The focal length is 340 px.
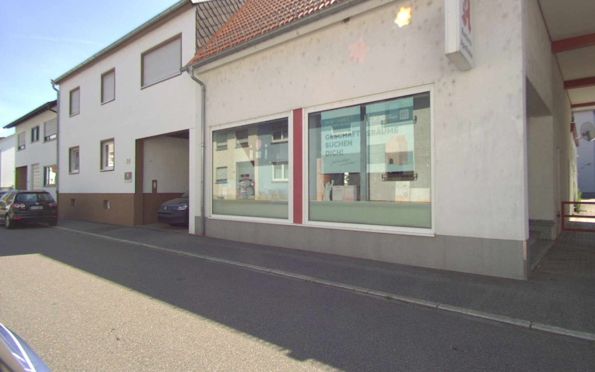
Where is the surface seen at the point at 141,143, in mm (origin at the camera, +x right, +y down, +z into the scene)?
(-6269, -1638, 13256)

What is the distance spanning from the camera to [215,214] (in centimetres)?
1015

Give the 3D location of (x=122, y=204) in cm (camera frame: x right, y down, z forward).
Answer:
(-723, 75, 1359)

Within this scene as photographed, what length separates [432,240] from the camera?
615 cm

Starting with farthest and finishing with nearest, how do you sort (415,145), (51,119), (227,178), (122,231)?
(51,119) > (122,231) > (227,178) > (415,145)

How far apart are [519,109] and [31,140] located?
28.8m

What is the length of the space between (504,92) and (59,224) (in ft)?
60.0

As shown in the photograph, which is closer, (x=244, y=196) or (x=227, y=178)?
(x=244, y=196)

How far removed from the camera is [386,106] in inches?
268

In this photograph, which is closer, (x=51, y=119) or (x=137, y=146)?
(x=137, y=146)

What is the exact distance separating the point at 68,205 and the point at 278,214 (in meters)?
14.5

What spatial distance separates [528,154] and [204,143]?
8.17 meters

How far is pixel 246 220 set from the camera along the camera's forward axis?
9198 mm

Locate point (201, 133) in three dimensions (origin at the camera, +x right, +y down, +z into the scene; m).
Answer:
(-3.04, -1.61, 10.46)

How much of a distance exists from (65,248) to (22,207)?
6.61 metres

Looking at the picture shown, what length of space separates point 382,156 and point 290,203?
254 cm

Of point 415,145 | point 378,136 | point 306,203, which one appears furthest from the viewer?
point 306,203

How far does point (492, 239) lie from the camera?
5.59 m

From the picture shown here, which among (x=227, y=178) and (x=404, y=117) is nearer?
(x=404, y=117)

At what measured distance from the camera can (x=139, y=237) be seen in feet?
35.6

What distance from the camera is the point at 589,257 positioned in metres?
6.81

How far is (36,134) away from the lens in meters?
22.4

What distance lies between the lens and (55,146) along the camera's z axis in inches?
773
